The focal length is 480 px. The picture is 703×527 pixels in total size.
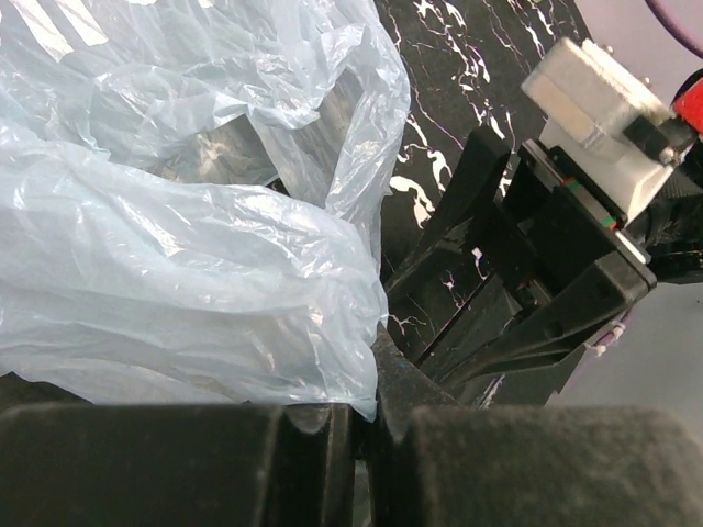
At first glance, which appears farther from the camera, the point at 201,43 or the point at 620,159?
the point at 201,43

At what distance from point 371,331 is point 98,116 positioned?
17.6cm

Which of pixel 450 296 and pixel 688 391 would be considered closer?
pixel 450 296

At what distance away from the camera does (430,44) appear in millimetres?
399

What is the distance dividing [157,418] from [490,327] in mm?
376

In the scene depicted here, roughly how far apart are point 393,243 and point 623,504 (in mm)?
317

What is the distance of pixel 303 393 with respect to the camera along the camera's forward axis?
86 millimetres

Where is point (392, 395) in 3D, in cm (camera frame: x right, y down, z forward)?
(0.7, 2.3, 8.3)

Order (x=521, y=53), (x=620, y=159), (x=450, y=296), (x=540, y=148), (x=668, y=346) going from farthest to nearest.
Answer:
(x=668, y=346) > (x=521, y=53) > (x=450, y=296) > (x=540, y=148) > (x=620, y=159)

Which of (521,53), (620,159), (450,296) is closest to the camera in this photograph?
(620,159)

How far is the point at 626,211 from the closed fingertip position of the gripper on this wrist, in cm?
13.5

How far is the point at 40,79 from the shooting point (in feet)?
0.684

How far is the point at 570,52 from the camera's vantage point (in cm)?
17.1

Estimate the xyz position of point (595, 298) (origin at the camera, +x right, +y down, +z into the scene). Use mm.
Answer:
(105, 15, 200)

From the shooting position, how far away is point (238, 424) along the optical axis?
33 mm

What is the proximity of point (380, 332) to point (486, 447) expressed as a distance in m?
0.092

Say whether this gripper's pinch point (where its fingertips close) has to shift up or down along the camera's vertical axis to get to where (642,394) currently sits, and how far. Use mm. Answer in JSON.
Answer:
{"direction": "down", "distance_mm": 121}

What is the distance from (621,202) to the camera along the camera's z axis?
0.200 meters

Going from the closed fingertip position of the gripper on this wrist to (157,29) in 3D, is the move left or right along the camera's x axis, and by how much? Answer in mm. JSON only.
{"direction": "left", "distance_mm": 97}

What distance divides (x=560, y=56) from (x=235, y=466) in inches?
7.45

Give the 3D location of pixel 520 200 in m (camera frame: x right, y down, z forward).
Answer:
(0.092, -0.034, 0.255)

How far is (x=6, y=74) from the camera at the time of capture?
0.661ft

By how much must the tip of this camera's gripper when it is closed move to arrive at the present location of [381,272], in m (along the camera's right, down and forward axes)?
(0.019, -0.013, 0.183)

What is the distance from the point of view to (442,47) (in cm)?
40.6

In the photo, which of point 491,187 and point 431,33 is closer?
point 491,187

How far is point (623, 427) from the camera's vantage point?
32 millimetres
